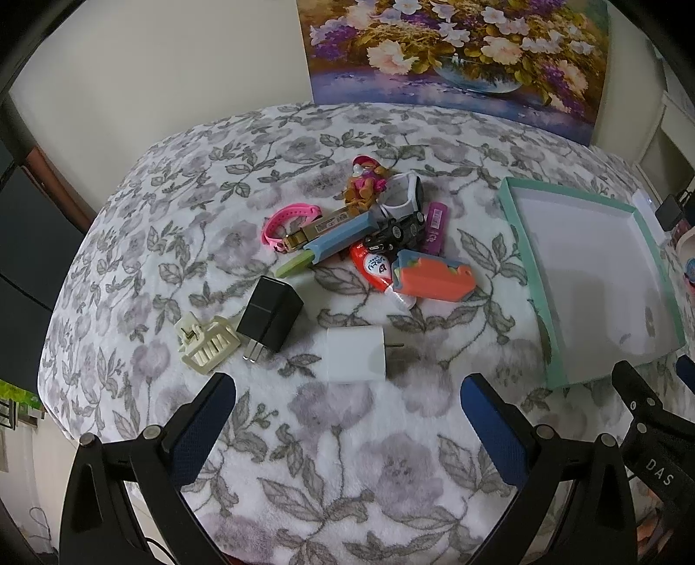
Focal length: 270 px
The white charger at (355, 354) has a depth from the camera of 189 mm.
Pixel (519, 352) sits 196 mm from the camera.
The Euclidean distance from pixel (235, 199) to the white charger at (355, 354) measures 265 mm.
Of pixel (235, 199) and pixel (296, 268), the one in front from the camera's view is pixel (296, 268).
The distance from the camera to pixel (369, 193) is 233 mm.
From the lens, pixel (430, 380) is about 199 mm away.
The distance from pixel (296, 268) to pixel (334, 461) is 165 mm.
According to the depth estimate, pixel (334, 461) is 179 mm from the camera.
